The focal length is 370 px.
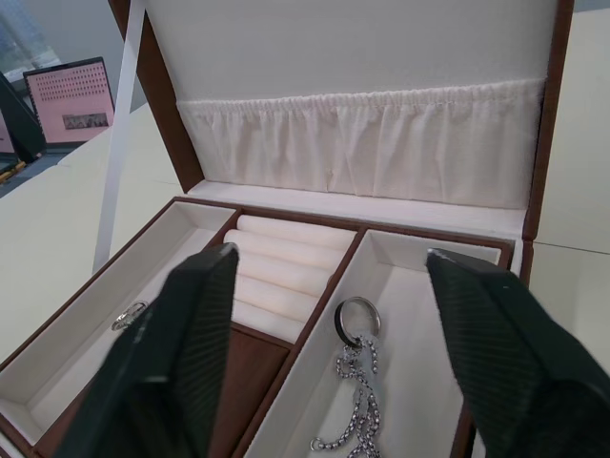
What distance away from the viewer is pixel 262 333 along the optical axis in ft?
0.515

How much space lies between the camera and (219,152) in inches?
10.13

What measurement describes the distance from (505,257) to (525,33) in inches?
3.36

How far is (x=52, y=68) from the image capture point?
0.942 metres

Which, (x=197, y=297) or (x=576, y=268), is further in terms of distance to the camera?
(x=576, y=268)

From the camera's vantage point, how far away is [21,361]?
19.7 centimetres

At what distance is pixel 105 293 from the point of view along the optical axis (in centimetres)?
22.9

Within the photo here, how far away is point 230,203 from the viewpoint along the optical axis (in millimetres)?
240

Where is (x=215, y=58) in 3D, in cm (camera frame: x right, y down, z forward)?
(-5.2, -10.1, 22.2)

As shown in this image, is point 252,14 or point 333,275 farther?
point 252,14

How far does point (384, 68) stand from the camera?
17.1 cm

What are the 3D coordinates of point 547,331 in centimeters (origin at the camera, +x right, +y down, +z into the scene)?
(4.2, 1.8, 6.3)

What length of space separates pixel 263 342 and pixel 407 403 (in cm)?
6.1

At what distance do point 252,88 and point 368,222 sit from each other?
10.6 centimetres

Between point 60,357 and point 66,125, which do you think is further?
point 66,125

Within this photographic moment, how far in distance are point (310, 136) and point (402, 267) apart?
8.8 centimetres

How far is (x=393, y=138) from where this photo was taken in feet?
0.606

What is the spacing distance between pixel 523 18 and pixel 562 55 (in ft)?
0.069

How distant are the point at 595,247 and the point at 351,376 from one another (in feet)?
0.539

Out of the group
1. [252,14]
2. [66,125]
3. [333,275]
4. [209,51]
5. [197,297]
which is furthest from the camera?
[66,125]

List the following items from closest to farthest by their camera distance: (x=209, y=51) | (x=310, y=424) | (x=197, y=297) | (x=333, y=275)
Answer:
(x=197, y=297) < (x=310, y=424) < (x=333, y=275) < (x=209, y=51)

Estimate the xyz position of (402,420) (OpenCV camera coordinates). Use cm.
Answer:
(3.8, 7.3, 13.9)

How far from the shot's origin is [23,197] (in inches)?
20.92
